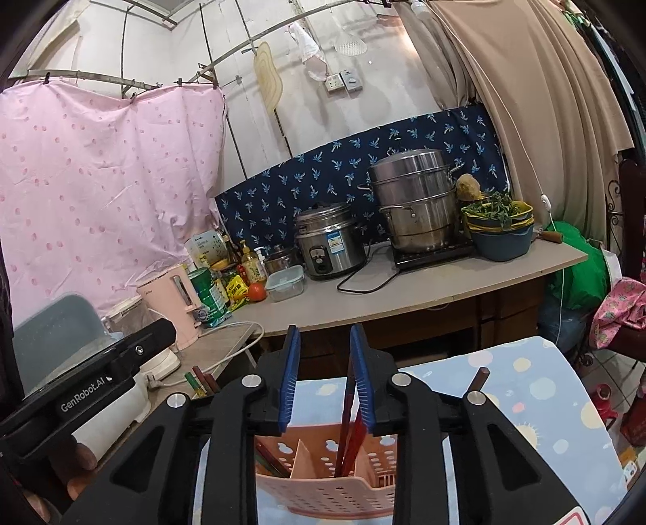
Q: From the camera, how far is the spot at pixel (332, 402) (cm)? Round it. Spell it out.
A: forty-two centimetres
Q: Between the spot at pixel (435, 367) and the spot at pixel (489, 175), how far is it (cm)? Round it. Spell it out.
A: eighty-seven centimetres
Q: Of the spot at pixel (184, 255) and the spot at pixel (435, 367), which is a longer way from the camera?
A: the spot at pixel (184, 255)
Q: The spot at pixel (487, 85) and the spot at pixel (526, 271): distance (cm)? Round it. Spell it out.
A: eighty centimetres
Q: Find out if the spot at pixel (489, 175) is farther than 200 centimetres from the camera
A: no
Q: what is distance of the spot at pixel (526, 271) to the camera
Use cm. Round it. Spell it out.
A: fifty-one centimetres
